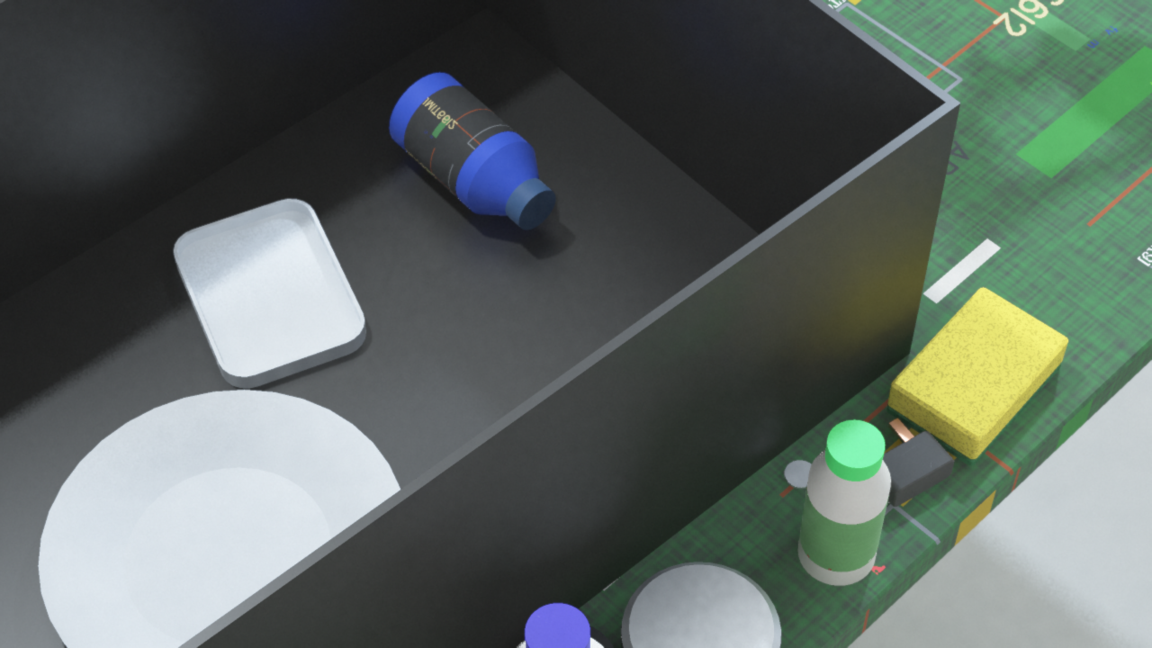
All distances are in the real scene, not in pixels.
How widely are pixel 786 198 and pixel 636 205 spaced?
110mm

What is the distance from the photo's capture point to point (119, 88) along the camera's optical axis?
4.023 ft

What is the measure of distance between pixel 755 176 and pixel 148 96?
1.219ft

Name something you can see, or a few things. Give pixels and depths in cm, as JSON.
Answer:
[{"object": "sponge", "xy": [976, 375], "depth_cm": 120.1}, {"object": "bottle", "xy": [471, 151], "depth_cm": 127.4}]

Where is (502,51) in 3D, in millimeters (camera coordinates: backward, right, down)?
(-1398, -50, -184)

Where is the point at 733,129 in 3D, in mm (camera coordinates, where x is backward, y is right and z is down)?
(-1254, 95, -118)

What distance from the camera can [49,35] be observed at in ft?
3.811

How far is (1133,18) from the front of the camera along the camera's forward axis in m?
1.416

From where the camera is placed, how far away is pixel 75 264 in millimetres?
1290

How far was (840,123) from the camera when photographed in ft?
3.804

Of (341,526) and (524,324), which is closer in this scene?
(341,526)

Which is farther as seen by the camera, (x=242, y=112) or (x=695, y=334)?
(x=242, y=112)

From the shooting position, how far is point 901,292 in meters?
1.177

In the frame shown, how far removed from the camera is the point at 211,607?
1139 millimetres

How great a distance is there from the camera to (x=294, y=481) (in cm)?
118.7

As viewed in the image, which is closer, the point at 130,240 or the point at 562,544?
the point at 562,544

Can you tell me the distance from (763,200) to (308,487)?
0.330 m

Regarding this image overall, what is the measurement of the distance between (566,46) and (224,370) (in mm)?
323
